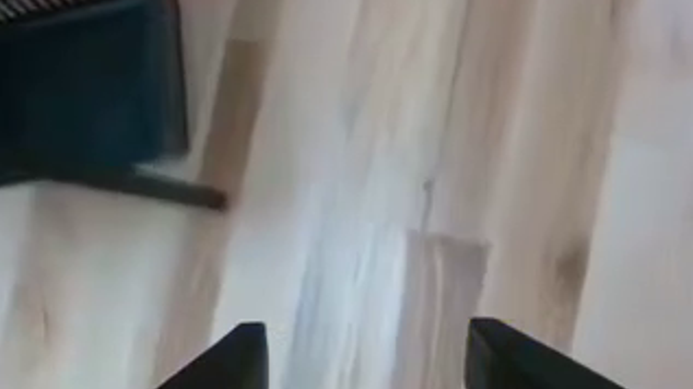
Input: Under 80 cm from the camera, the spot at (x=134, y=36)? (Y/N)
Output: Y
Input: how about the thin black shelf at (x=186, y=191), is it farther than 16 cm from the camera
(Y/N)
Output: Y
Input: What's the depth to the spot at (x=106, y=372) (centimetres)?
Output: about 37.9 cm
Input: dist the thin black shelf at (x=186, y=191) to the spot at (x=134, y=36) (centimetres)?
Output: about 8.8 cm
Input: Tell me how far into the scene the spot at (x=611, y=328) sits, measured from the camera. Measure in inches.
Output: about 12.7 in
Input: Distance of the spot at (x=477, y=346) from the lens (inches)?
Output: about 3.9 in
